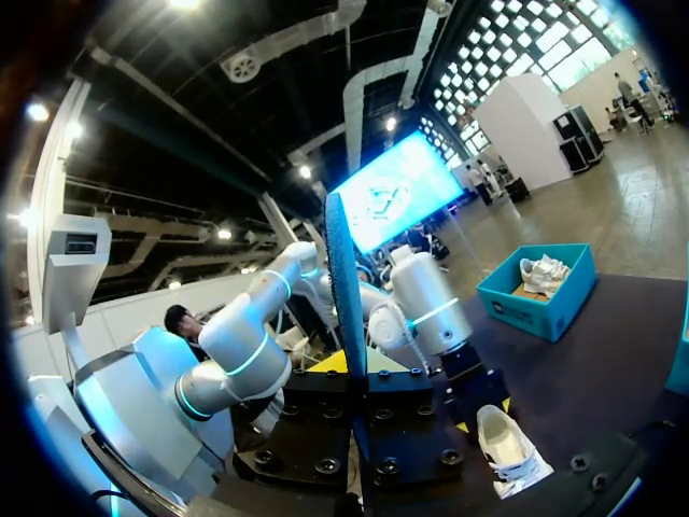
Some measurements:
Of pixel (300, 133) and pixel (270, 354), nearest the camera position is pixel (270, 354).
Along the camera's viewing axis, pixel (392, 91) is 16.3 ft out.
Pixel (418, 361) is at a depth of 2.7 ft.
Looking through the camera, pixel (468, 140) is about 19.2 ft away.
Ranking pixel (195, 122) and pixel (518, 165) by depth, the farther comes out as pixel (518, 165).
